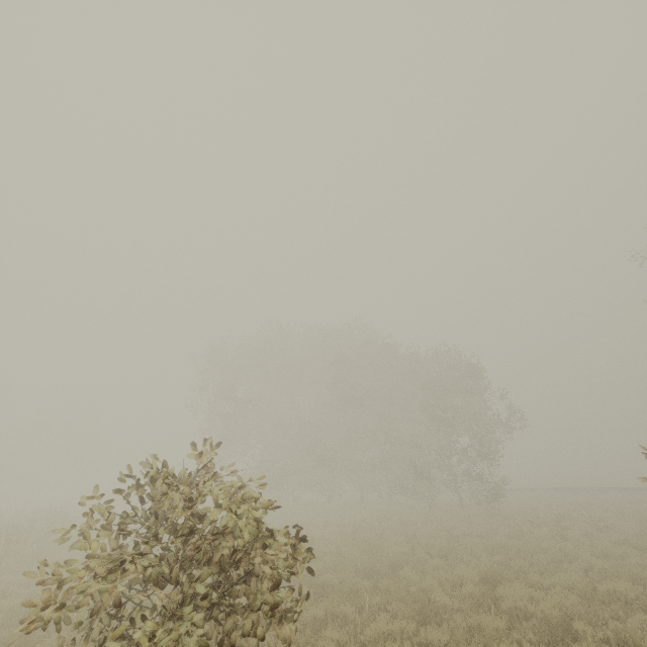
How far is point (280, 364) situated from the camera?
3200 cm

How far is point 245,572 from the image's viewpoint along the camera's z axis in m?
4.72

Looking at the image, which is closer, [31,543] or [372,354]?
[31,543]

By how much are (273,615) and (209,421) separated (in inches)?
1278

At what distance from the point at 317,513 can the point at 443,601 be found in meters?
20.0

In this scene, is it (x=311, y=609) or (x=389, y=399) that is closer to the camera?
(x=311, y=609)

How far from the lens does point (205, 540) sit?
405cm

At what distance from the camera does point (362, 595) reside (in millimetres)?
8492

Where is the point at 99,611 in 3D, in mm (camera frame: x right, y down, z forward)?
(-2210, 2839, 3193)

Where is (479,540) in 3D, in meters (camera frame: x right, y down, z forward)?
(6.61, 9.17, 13.69)

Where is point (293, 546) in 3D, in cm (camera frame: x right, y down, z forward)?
(-49, 366, 530)

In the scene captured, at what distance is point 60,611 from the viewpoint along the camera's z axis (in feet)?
11.9

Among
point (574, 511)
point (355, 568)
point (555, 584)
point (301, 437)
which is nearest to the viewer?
point (555, 584)

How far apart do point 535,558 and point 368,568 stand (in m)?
5.78

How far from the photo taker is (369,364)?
28828 millimetres

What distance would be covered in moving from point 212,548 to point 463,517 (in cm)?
2001

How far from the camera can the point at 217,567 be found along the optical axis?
4.19 metres

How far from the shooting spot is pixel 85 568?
12.0ft

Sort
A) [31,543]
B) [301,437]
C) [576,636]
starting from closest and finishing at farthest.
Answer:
[576,636], [31,543], [301,437]

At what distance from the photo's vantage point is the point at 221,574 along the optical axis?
424 centimetres

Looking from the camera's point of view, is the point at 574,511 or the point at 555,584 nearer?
the point at 555,584
